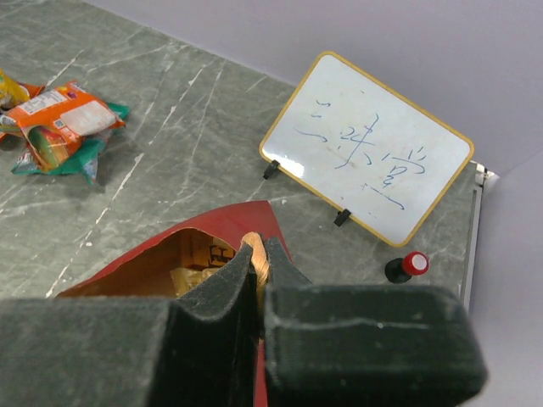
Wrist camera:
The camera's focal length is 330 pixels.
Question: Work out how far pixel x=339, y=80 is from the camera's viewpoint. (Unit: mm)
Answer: 552mm.

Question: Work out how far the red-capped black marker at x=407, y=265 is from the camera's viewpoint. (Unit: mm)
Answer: 503mm.

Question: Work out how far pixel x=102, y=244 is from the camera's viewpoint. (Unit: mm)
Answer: 508mm.

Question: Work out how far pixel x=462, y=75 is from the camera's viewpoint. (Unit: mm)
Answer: 545mm.

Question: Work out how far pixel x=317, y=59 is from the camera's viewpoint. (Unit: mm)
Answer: 554mm.

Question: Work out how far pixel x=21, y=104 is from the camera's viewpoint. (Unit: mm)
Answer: 496mm.

